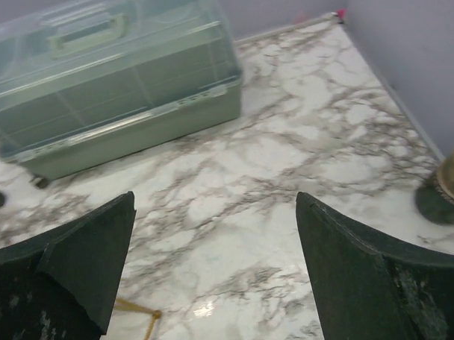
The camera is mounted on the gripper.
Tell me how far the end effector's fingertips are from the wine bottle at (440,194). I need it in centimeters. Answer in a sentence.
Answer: Measured from the fingertips, the wine bottle at (440,194) is 35.8 centimeters away.
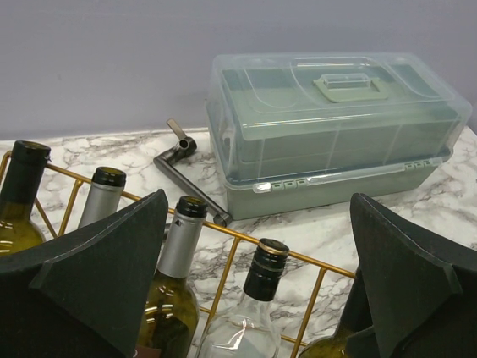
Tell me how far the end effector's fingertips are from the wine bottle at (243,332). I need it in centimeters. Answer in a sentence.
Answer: Measured from the fingertips, the wine bottle at (243,332) is 18.1 centimeters away.
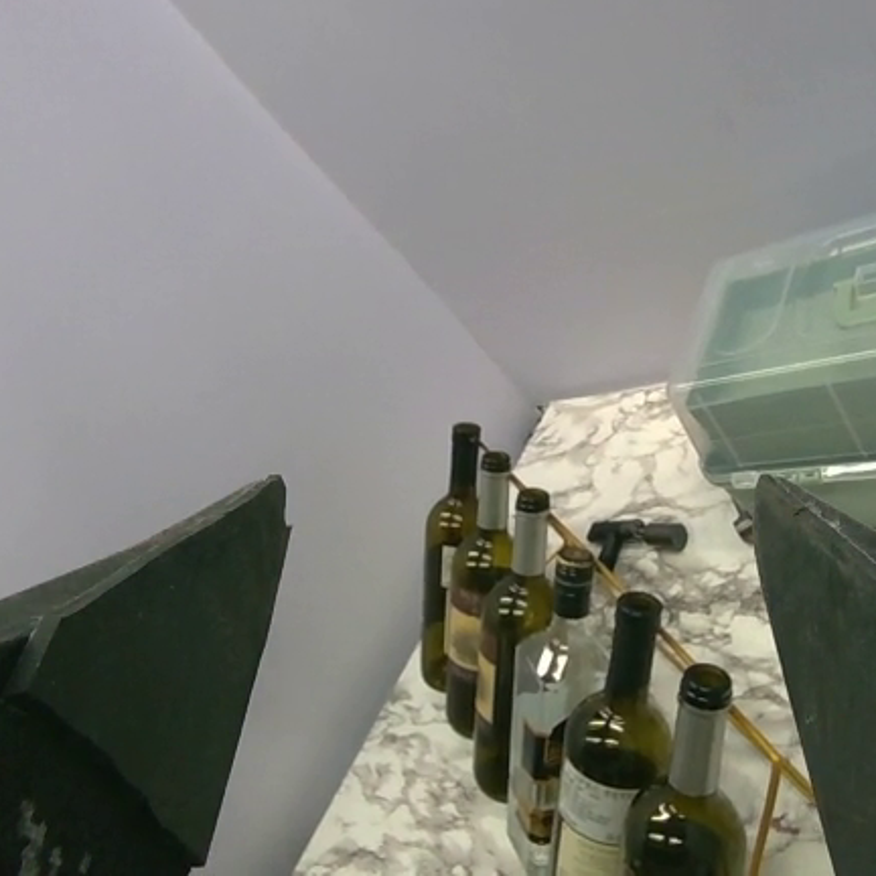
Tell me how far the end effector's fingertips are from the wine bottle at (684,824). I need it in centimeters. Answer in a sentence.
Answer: Measured from the fingertips, the wine bottle at (684,824) is 38.1 centimeters away.
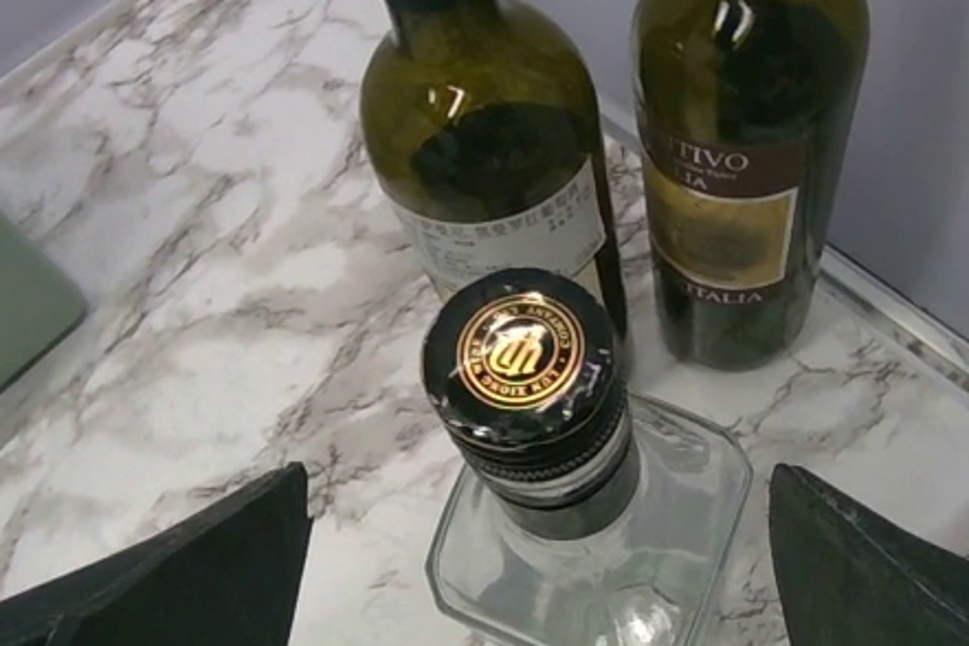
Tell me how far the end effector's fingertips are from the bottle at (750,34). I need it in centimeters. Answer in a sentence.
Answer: Measured from the fingertips, the bottle at (750,34) is 15.8 centimeters away.
